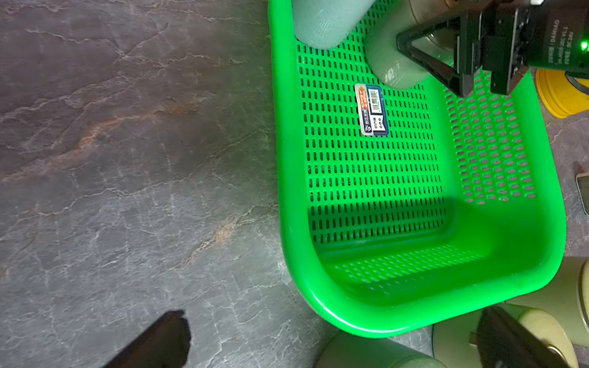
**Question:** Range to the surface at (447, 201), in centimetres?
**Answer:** 32.8 cm

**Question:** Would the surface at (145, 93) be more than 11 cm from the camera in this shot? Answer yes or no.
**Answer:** Yes

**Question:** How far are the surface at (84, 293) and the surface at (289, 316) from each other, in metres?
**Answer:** 0.140 m

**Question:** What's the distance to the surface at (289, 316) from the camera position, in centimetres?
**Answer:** 25.8 cm

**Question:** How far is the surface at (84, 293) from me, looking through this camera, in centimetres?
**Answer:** 22.0 cm

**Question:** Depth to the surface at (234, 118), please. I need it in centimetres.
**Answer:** 26.9 cm

